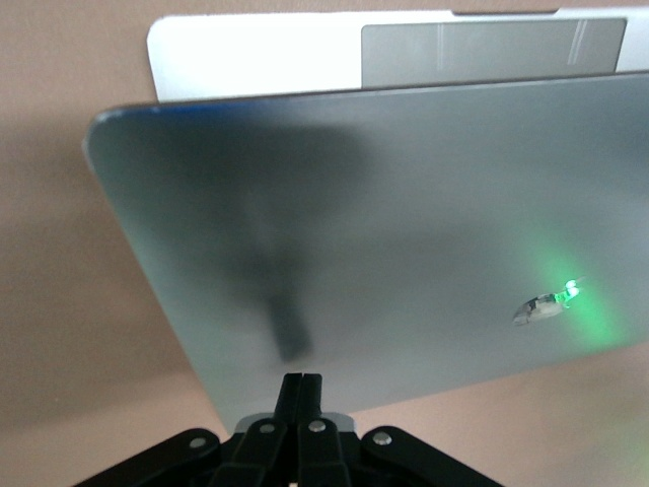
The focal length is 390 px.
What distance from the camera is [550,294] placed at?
0.233 meters

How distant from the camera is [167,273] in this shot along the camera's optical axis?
0.560 feet

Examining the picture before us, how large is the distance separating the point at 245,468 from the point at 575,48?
0.750 feet

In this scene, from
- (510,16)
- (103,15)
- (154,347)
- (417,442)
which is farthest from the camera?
(154,347)

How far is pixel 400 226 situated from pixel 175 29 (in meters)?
0.122

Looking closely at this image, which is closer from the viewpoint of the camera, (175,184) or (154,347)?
(175,184)

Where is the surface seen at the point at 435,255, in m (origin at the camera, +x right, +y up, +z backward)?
(0.054, -0.004, -0.196)

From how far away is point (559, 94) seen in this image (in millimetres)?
164

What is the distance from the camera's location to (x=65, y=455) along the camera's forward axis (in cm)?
21.5

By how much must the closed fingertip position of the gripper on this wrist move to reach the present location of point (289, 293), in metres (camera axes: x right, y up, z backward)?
(-0.008, 0.040, -0.025)

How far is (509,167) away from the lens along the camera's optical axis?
0.177 metres

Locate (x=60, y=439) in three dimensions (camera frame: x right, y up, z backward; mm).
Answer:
(-144, -104, -210)

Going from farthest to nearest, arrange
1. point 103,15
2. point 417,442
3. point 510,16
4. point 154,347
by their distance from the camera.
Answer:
point 154,347
point 510,16
point 103,15
point 417,442

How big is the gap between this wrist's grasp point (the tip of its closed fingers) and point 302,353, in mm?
49

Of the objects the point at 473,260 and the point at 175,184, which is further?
the point at 473,260

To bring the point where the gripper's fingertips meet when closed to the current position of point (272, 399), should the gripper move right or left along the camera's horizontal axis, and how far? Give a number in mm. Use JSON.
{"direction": "left", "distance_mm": 22}

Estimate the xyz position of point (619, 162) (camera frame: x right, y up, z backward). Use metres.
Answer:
(0.142, 0.041, -0.190)

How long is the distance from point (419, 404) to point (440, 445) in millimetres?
52

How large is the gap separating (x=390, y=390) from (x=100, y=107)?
0.216m

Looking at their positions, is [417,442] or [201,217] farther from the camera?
[201,217]

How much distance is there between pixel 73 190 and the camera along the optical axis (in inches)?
6.53

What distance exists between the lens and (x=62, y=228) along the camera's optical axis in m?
0.170

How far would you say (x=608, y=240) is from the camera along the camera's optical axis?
220 mm

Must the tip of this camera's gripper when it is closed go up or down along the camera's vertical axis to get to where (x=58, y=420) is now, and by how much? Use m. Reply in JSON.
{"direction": "down", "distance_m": 0.029}

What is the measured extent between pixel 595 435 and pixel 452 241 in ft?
0.893

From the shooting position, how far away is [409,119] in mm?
156

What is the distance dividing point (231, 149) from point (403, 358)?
0.157 m
